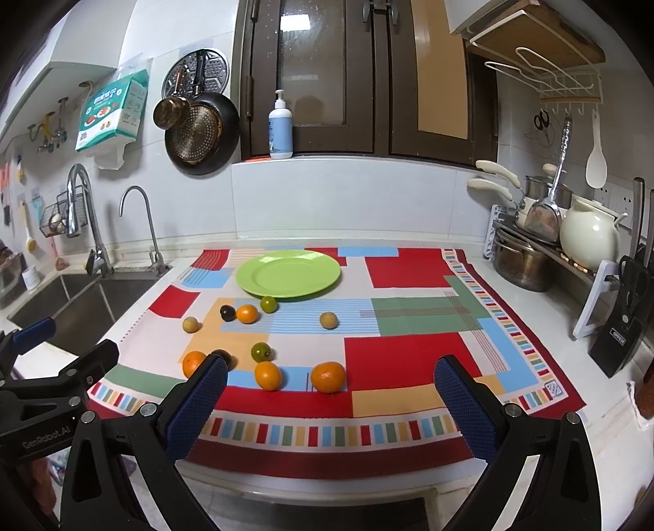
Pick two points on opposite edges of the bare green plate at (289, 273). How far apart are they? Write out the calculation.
Real size ≈ 21.5 cm
Edge pixels: (235, 275), (340, 272)
Apparent size = √((340 − 235)² + (275 − 272)²) = 105 px
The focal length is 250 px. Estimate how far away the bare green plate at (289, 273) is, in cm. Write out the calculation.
Distance from the camera = focal length × real size ÷ apparent size = 250 × 21.5 ÷ 105 = 51.2 cm
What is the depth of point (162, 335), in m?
0.344
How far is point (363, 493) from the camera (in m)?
0.162
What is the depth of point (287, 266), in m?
0.563
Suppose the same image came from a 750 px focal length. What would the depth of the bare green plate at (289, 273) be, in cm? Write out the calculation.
Distance from the camera = focal length × real size ÷ apparent size = 750 × 21.5 ÷ 105 = 153.6 cm
